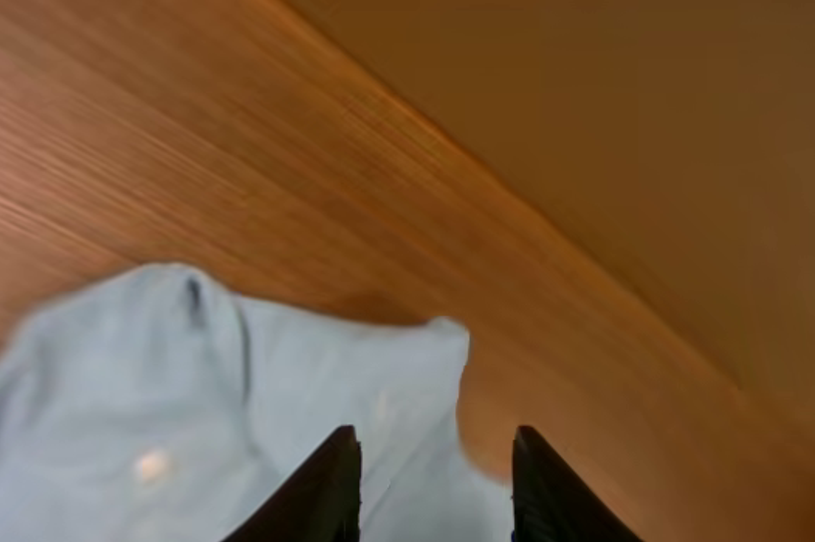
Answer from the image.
> Please say whether the blue cloth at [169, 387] lies to the right of the robot's hand.
Options: Yes | No
No
> Ignoring left-right and up-down, how far ahead of the fingers along the gripper's axis is the blue cloth?
Options: 19.1cm | 7.7cm | 12.1cm | 4.9cm
12.1cm
